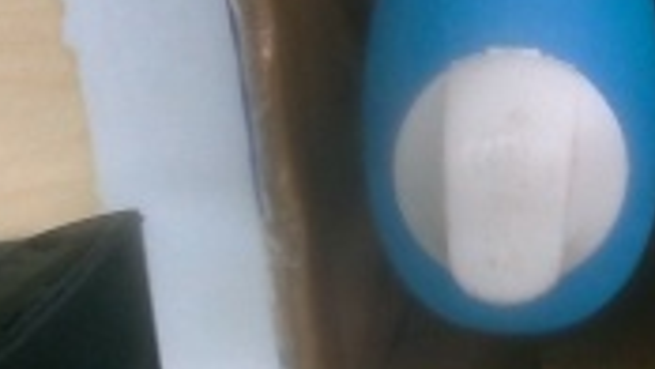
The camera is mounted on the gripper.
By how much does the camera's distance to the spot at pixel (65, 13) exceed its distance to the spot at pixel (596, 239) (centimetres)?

Around 22.6 centimetres

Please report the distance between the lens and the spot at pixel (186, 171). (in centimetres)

Around 33.6 centimetres

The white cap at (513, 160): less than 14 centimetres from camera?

Yes

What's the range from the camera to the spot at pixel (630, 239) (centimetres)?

Around 13.0 centimetres

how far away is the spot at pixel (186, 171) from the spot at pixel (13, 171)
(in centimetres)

Around 8.5 centimetres

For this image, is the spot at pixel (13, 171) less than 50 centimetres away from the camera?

Yes

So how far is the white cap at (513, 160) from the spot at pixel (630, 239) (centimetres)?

Around 3.9 centimetres

